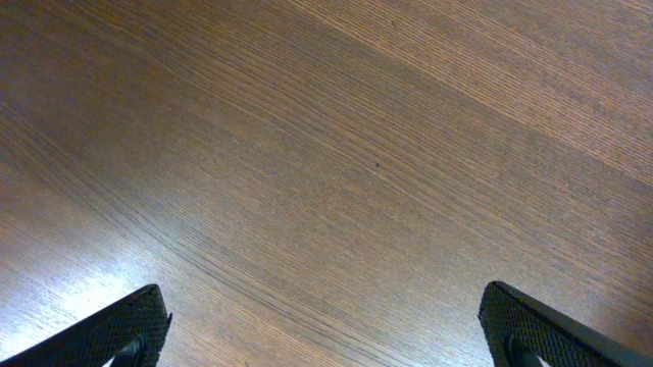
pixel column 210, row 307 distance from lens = 33.4 cm
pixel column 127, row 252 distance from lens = 33.9 cm
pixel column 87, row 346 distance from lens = 6.5 cm
